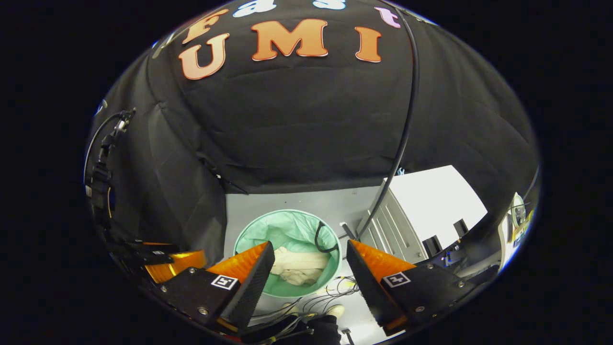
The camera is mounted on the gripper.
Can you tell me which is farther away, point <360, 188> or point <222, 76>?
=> point <360, 188>
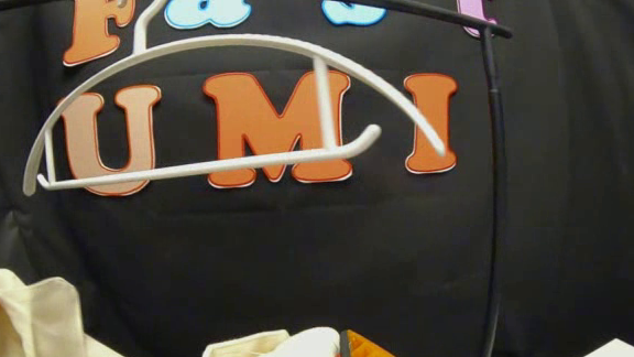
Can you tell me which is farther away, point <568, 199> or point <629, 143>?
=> point <568, 199>
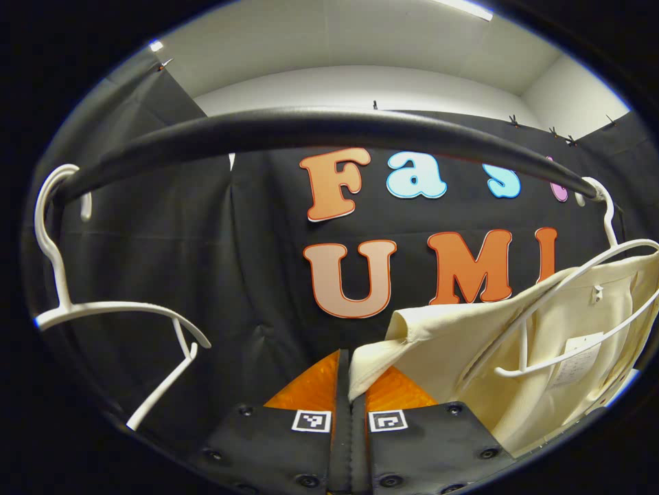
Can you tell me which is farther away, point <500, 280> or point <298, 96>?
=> point <298, 96>
